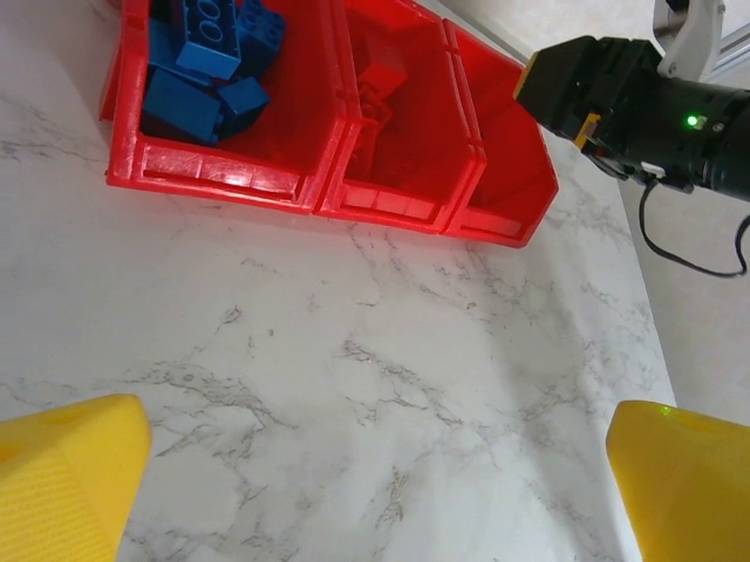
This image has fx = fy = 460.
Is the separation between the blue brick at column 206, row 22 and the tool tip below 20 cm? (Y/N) N
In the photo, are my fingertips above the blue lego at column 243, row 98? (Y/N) N.
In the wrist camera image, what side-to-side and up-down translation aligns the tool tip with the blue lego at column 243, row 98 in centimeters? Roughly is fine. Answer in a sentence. The alignment correction needed for the blue lego at column 243, row 98 in the tool frame is 9 cm left and 3 cm up.
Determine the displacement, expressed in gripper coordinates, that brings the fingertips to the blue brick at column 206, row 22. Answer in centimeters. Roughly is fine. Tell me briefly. Go 10 cm left, 7 cm up and 23 cm forward.
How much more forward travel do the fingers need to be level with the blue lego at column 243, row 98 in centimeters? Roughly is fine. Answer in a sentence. The blue lego at column 243, row 98 lies ahead of the gripper tips, along the gripper axis, by 24 cm.
